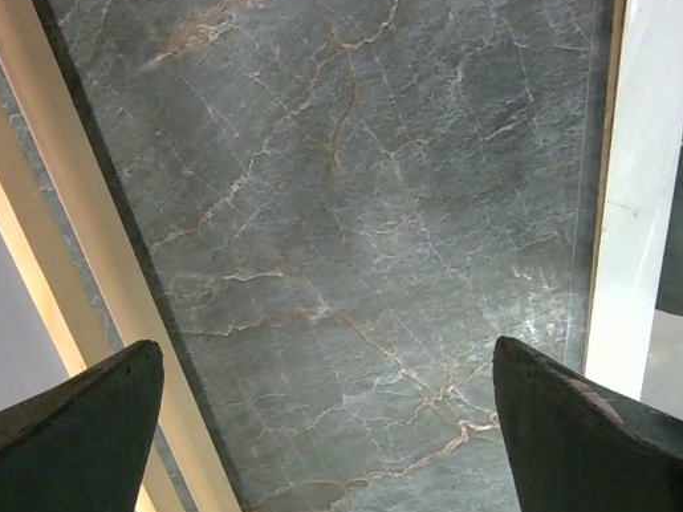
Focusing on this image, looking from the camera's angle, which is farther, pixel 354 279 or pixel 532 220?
pixel 354 279

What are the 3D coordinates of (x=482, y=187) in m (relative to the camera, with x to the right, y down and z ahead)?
(0.041, -0.020, 0.169)

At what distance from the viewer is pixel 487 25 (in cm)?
15.2

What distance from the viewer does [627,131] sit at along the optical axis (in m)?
0.148

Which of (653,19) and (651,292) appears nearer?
(653,19)

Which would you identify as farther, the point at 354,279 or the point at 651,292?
the point at 354,279

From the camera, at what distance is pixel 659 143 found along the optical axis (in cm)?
14.7

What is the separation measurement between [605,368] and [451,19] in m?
0.111

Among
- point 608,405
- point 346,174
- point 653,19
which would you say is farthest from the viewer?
point 346,174

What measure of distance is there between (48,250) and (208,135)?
6.5cm

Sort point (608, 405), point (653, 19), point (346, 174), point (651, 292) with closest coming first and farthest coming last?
point (608, 405)
point (653, 19)
point (651, 292)
point (346, 174)

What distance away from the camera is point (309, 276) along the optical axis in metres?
0.202

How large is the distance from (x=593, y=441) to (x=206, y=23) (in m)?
0.158

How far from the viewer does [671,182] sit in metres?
0.149

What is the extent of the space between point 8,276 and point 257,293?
0.149m

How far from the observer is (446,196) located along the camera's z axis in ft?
0.570

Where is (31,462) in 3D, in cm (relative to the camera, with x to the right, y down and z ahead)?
(-4.6, 3.0, 8.2)

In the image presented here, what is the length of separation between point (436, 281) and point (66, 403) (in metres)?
0.119

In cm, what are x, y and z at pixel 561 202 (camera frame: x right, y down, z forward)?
(6.2, -1.5, 16.3)

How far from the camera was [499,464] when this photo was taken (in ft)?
0.670

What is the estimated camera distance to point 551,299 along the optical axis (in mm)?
174

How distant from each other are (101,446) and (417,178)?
113mm

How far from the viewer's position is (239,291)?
216 millimetres
